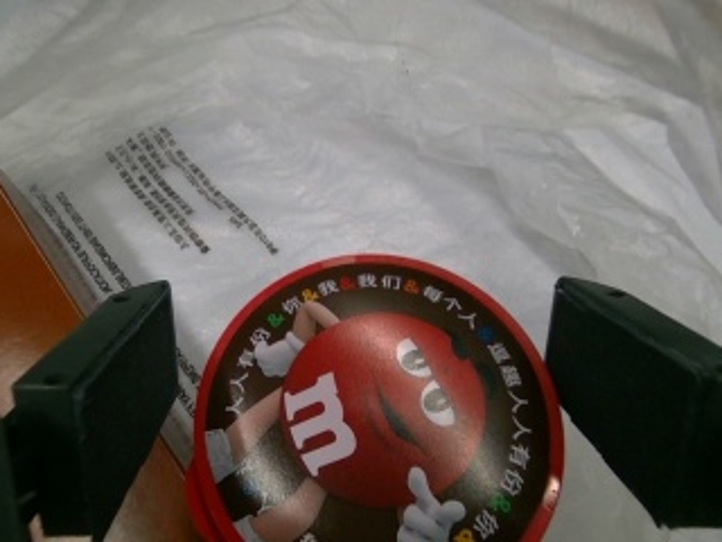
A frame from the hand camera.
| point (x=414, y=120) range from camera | 0.201 m. |
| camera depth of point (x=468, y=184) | 0.207 m. |
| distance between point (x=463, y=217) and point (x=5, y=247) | 0.156 m. |
